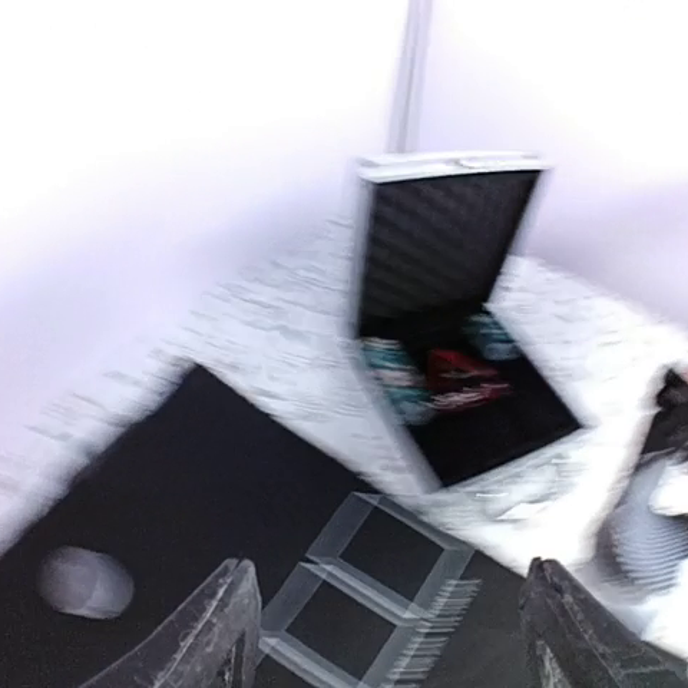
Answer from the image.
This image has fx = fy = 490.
To bring the tool in line with the case at <440, 215>, nudge it right.
The forward offset of the case at <440, 215> from the gripper's fingertips along the tool axis is 40.9 cm.
